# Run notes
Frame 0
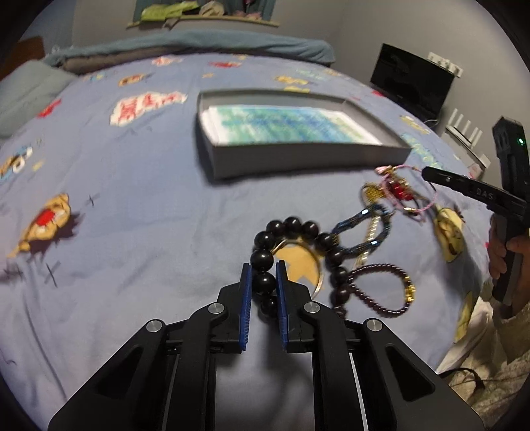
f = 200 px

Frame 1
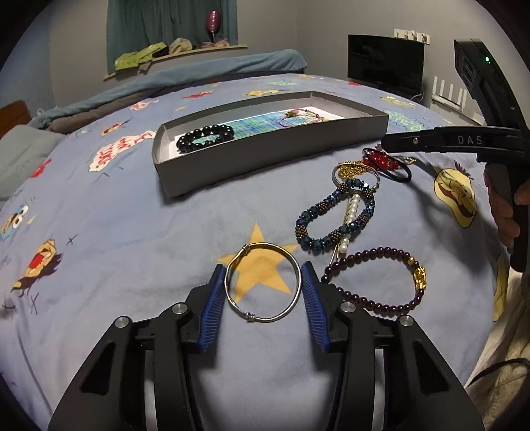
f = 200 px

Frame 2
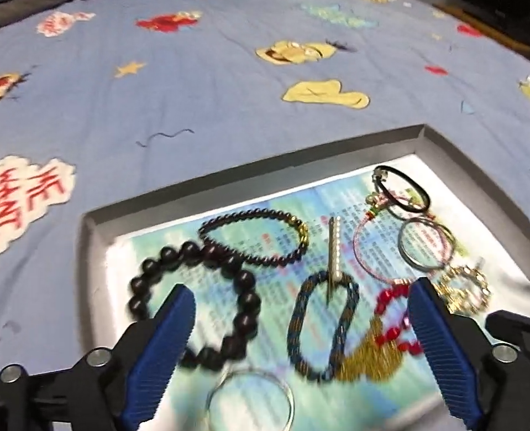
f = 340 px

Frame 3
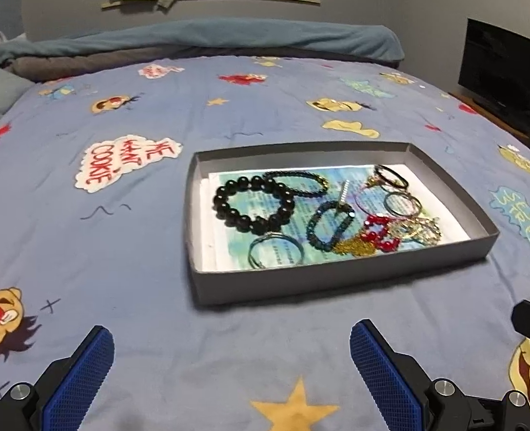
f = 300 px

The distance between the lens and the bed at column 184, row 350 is 17.8 centimetres.
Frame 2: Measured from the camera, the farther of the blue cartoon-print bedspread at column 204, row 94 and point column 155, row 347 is the blue cartoon-print bedspread at column 204, row 94.
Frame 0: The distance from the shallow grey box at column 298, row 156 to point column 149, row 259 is 15.8 centimetres.
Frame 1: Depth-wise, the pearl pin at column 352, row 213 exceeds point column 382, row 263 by 2.6 centimetres.
